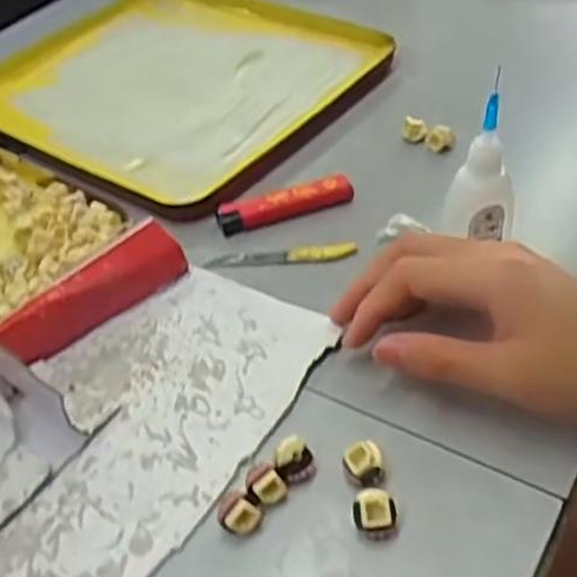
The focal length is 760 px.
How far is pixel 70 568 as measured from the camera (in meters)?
0.287

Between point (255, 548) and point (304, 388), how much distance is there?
8.0 centimetres

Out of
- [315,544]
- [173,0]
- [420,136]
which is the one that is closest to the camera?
[315,544]

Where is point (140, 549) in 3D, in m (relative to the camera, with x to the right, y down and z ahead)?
(-0.058, 0.101, 0.291)

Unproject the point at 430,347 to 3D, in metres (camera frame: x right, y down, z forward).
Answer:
(0.060, 0.025, 0.321)

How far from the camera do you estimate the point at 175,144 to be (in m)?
0.497

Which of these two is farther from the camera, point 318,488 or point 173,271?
point 173,271

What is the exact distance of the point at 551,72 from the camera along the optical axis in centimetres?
74.8

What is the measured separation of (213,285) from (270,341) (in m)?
0.051

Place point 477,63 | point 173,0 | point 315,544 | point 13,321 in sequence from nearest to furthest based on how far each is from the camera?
point 315,544 < point 13,321 < point 173,0 < point 477,63

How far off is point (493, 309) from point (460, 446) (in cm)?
5.9

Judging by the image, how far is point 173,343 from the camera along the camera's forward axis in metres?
0.370

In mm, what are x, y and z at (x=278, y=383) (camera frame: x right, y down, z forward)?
(-5, 43, 346)

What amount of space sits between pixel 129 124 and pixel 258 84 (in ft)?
0.332

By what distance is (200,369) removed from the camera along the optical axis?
35.7 centimetres

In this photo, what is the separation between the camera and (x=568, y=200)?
93.8 centimetres

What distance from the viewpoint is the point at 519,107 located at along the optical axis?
79.9 cm

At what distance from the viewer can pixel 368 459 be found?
303 millimetres

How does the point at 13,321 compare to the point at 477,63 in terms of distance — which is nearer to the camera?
the point at 13,321

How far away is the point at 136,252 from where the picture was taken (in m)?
0.382

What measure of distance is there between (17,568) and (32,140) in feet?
0.939

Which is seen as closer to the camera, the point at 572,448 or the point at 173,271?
the point at 572,448

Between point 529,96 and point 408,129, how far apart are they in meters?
0.361
